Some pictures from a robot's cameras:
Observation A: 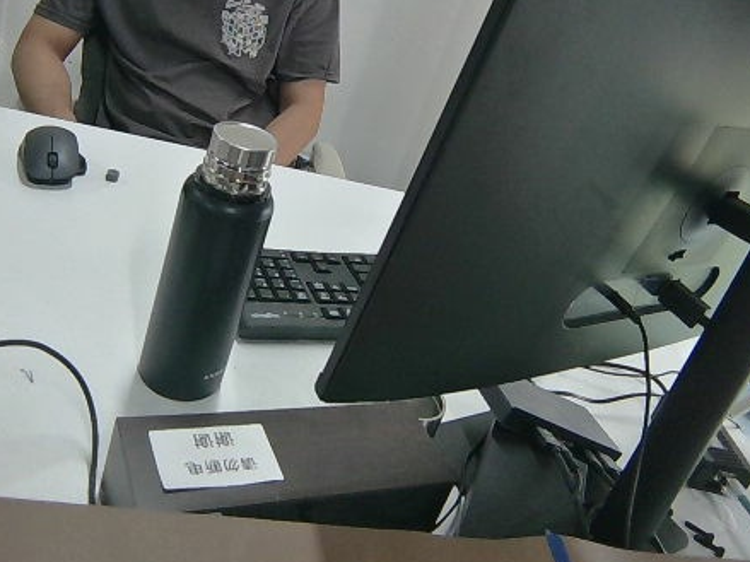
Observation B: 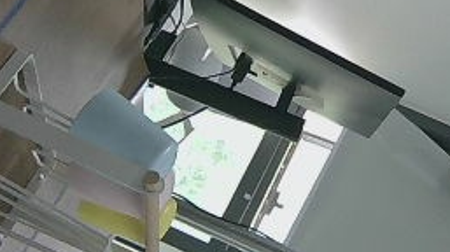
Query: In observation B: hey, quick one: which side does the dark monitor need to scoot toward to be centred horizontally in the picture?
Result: left
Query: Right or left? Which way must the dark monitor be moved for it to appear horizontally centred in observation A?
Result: left
